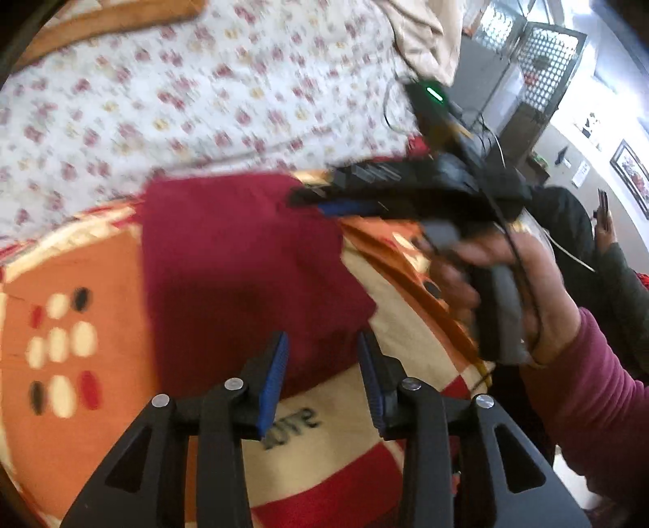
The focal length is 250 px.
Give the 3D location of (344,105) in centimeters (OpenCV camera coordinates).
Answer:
(4.5, -36.5, 46.0)

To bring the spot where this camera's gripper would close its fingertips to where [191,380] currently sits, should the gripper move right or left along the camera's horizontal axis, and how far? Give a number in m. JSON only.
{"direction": "left", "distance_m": 0.097}

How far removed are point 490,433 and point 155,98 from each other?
1.583 ft

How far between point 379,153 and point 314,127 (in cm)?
17.9

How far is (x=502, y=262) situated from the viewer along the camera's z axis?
0.417 ft

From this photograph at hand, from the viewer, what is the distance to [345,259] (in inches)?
11.84

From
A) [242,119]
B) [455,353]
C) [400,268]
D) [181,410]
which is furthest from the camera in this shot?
[242,119]

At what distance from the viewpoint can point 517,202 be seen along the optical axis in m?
0.112

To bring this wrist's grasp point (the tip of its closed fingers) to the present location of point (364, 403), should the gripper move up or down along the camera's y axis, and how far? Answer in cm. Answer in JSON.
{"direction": "down", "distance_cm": 7.7}

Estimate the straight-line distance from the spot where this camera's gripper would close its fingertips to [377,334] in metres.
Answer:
0.129

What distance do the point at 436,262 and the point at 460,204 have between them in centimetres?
4.4

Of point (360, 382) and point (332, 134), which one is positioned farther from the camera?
point (332, 134)

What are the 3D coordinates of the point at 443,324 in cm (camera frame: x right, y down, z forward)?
(14.4, 6.3, 27.3)

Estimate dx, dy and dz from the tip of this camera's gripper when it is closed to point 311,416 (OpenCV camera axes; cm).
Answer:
(-1.0, 7.9, 4.3)

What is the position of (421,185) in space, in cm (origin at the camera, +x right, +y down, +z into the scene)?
(5.5, -4.9, 12.8)

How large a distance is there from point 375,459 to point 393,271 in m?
0.214

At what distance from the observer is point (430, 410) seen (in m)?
0.062

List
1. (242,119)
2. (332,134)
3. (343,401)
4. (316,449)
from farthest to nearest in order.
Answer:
1. (332,134)
2. (242,119)
3. (343,401)
4. (316,449)

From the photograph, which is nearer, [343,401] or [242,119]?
[343,401]

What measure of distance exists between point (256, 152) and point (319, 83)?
0.225 meters

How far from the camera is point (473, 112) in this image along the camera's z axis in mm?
749

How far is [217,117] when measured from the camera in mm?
318

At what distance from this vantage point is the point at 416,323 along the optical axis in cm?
26.6

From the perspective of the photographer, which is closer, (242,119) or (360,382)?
(360,382)

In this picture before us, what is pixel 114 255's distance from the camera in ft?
0.703

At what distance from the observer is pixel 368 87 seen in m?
0.480

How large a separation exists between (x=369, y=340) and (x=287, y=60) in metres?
0.518
